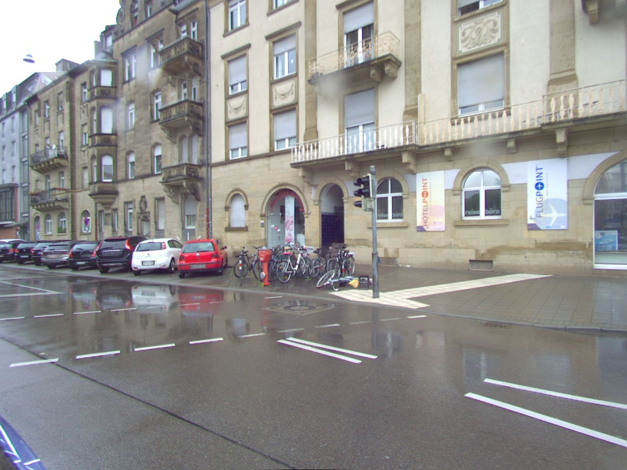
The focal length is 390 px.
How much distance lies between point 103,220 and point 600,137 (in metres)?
33.0

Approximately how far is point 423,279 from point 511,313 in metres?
3.19

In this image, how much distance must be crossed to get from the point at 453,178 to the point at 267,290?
313 inches

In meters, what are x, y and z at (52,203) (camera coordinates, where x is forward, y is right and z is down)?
(34.10, -22.89, -2.68)

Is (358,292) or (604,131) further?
(604,131)

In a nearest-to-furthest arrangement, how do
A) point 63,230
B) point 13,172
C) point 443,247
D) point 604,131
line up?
point 604,131 < point 443,247 < point 63,230 < point 13,172

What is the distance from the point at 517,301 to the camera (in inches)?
518

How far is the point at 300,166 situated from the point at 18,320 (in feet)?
40.1

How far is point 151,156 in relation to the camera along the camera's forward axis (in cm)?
2704

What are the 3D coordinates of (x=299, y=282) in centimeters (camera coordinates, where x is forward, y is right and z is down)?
(1300, -46, 155)

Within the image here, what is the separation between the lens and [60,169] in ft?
115

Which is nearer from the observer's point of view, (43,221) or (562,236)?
(562,236)

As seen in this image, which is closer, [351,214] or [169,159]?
[351,214]

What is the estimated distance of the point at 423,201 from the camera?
15088 mm

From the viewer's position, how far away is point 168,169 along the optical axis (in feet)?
78.1

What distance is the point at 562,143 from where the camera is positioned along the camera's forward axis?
39.1 feet

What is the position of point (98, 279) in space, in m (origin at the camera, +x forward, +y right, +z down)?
(17.53, -9.71, 1.93)

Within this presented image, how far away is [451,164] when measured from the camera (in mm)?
14445

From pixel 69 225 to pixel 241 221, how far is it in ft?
70.8

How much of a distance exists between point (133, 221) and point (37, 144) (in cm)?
2117

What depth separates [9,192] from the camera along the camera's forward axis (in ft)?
145

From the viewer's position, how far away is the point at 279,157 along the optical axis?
1966 centimetres

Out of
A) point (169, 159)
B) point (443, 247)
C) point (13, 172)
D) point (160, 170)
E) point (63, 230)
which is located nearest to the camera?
point (443, 247)
